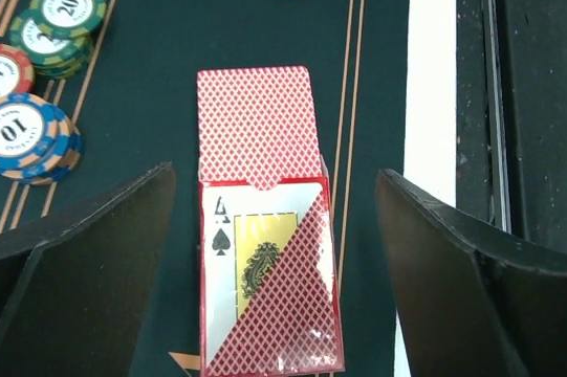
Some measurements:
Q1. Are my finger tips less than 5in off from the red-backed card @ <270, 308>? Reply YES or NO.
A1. YES

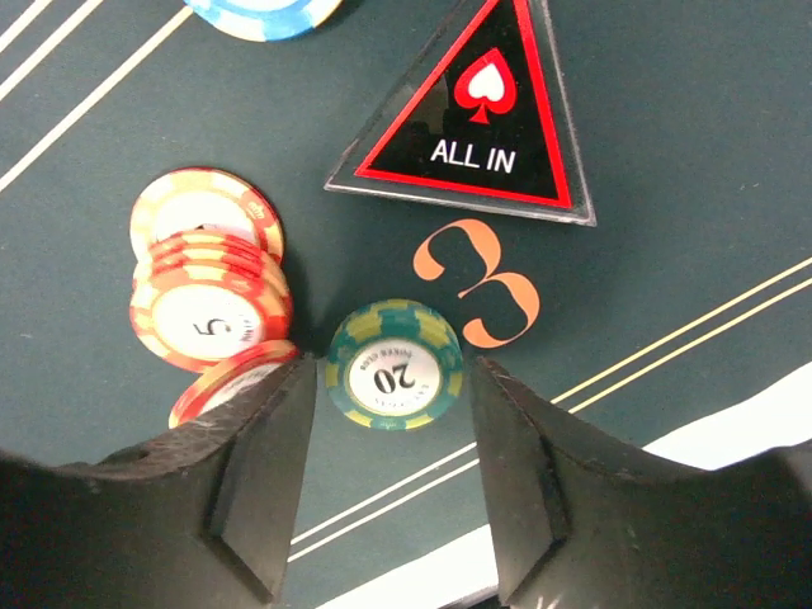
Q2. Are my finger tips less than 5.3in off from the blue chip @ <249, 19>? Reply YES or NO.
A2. YES

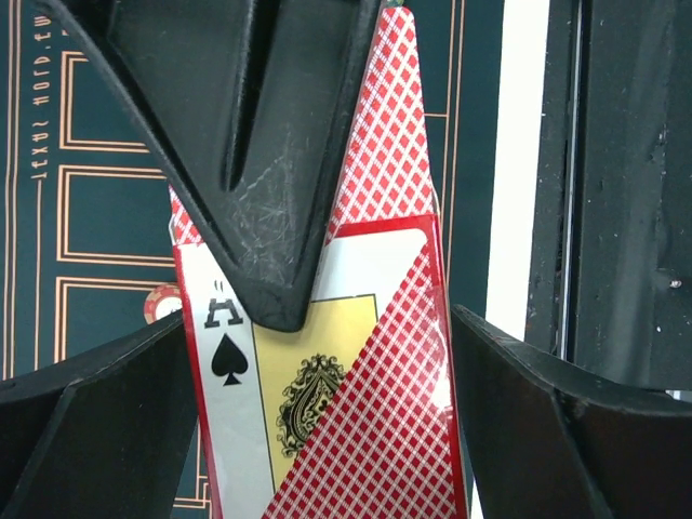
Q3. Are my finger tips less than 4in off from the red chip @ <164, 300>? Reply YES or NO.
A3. NO

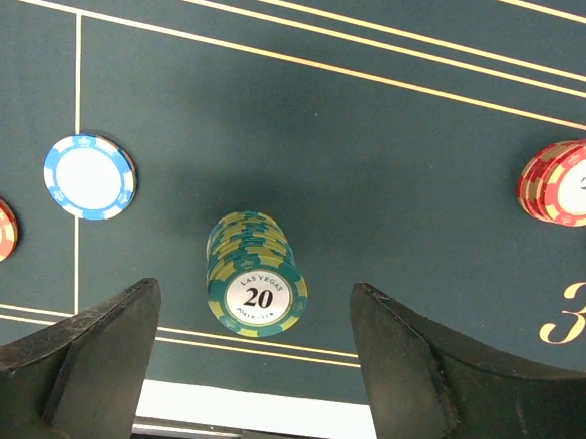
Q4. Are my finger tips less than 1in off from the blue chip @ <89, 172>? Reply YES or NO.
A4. NO

